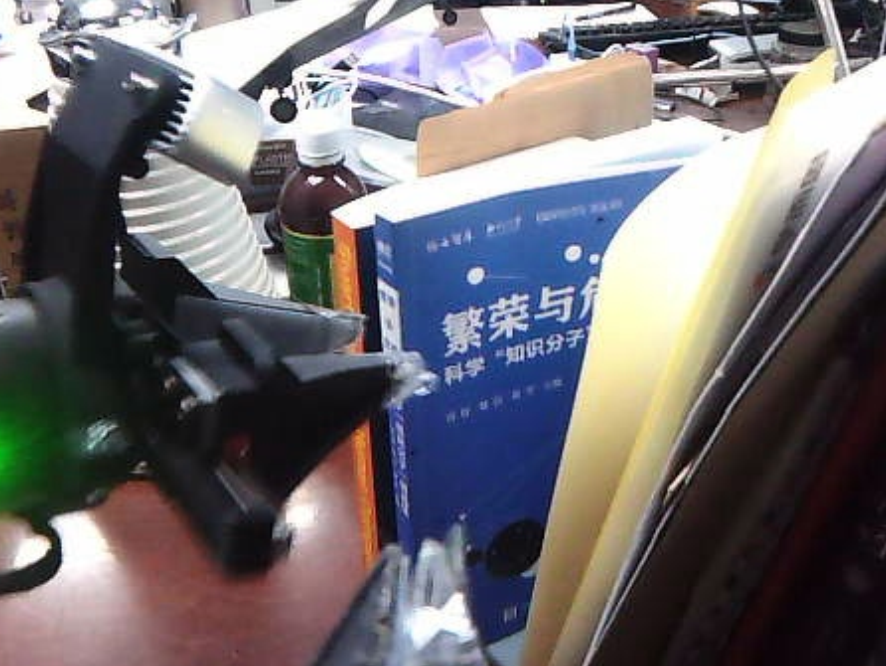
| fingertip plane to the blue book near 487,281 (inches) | 8.6 |
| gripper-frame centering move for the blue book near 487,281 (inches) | right: 0.2 and down: 4.7 |
